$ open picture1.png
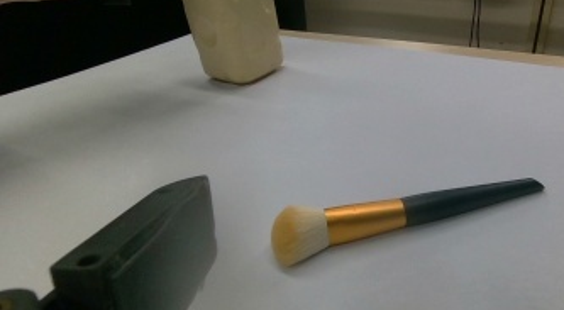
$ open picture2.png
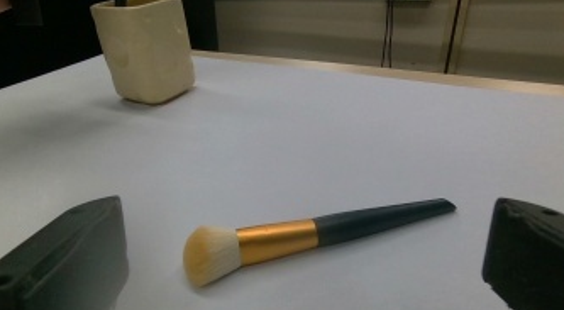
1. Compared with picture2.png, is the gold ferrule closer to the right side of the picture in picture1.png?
yes
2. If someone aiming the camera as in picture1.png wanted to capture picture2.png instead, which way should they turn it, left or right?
right
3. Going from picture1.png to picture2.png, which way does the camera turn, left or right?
right
